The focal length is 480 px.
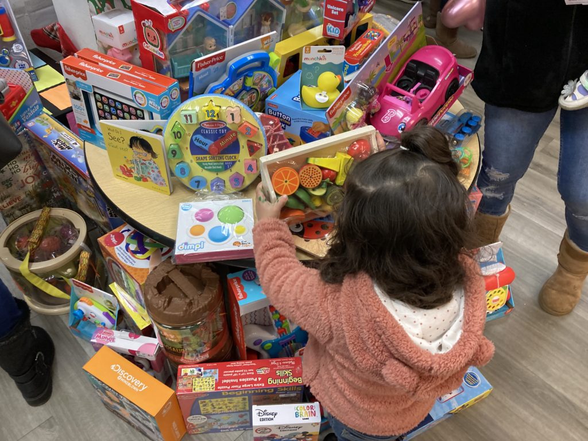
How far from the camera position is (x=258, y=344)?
1.38 metres

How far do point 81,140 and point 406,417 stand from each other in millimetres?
1205

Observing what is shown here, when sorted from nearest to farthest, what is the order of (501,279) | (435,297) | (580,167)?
(435,297) < (580,167) < (501,279)

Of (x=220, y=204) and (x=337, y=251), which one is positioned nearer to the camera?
(x=337, y=251)

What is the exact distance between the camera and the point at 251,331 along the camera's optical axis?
1.35 metres

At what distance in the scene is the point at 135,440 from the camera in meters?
1.37

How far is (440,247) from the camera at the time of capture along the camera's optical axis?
0.74 metres

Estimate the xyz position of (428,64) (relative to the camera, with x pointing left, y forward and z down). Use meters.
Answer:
(-0.37, 1.31, -0.43)

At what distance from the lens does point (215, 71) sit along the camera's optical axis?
1209 millimetres

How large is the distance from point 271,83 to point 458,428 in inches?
45.2

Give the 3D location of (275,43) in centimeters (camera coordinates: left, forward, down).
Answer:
(5, 138, -51)

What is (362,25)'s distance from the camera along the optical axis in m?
1.53

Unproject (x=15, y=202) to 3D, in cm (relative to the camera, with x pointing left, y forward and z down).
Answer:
(99, 170, -6)

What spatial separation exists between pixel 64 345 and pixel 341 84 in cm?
121

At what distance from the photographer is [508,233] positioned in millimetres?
1996

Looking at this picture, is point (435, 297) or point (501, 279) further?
point (501, 279)

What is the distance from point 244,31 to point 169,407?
1.05 metres

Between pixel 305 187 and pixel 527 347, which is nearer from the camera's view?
pixel 305 187

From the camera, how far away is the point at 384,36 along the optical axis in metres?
1.44

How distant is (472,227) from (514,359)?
3.40 feet

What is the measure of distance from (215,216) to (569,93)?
0.90 metres

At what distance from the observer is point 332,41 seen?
1470 millimetres

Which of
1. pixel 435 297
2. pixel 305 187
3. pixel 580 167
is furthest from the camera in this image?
pixel 580 167
